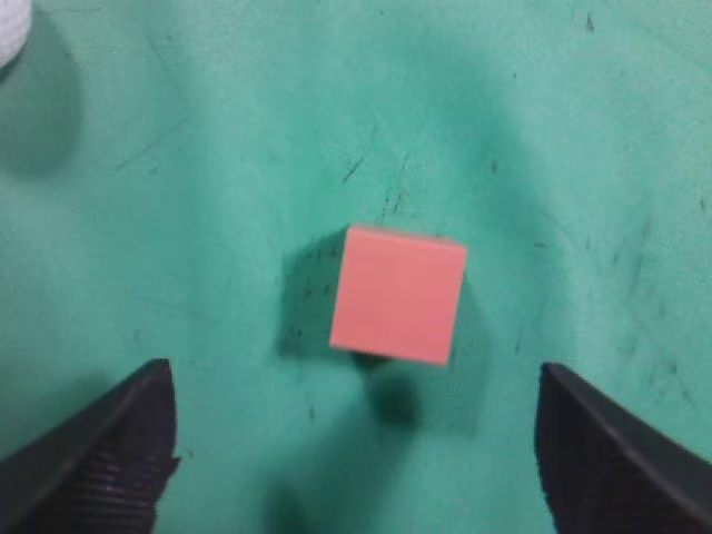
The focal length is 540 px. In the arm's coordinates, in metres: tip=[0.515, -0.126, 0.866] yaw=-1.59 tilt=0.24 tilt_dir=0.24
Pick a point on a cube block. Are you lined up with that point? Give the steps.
Cube block: pixel (399, 292)
Going straight down, the gripper lands at: (356, 331)
Error right in the image ≈ 0.011 m
Error up in the image ≈ 0.010 m
Image right, in the arm's axes = (cos(yaw), sin(yaw)) = (cos(-1.59), sin(-1.59)) = (-0.019, -1.000)
Image up, in the arm's axes = (-sin(yaw), cos(yaw)) = (1.000, -0.019)
Move = error right * image right + error up * image up = 0.011 * (-0.019, -1.000) + 0.010 * (1.000, -0.019) = (0.010, -0.011) m
New position = tip + move = (0.515, -0.126) + (0.010, -0.011) = (0.525, -0.137) m
Length of the move = sqrt(0.010^2 + (-0.011)^2) = 0.015 m
Lined up (within 0.02 m)? 0.015 < 0.02, so yes
